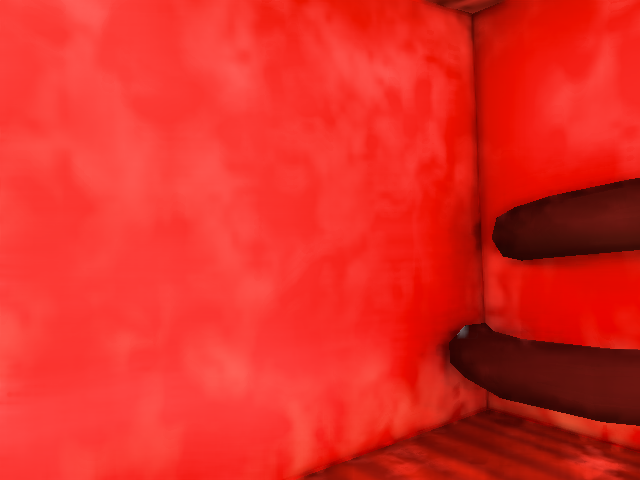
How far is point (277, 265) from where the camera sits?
31.3 cm

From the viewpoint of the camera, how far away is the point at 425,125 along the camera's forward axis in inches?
15.05

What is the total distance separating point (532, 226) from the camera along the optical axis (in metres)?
0.321

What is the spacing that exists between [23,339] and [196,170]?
4.33 inches

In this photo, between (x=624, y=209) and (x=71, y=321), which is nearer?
(x=71, y=321)

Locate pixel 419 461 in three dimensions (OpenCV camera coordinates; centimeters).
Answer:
(5.9, 13.1, 33.3)

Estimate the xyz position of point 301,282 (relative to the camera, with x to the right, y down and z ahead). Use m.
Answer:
(-0.011, 0.024, 0.322)

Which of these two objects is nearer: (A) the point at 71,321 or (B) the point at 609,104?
(A) the point at 71,321

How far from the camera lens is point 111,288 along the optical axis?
26.0 centimetres

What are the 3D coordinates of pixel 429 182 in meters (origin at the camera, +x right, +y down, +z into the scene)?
(0.075, -0.039, 0.384)

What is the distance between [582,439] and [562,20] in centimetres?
26.4

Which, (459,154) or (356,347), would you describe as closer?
(356,347)

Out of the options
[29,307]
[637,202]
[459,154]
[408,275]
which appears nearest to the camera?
[29,307]

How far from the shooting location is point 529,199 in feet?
1.252

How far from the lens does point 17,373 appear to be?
23.7 centimetres

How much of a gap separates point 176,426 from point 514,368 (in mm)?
177

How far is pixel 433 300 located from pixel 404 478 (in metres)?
0.121

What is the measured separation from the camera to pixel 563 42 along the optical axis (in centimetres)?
35.6

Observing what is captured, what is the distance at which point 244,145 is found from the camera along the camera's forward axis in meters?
0.301

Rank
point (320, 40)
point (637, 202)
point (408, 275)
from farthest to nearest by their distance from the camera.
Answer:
point (408, 275) → point (320, 40) → point (637, 202)

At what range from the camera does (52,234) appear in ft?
0.805

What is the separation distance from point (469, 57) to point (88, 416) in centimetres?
33.8

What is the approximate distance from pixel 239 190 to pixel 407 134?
132 millimetres
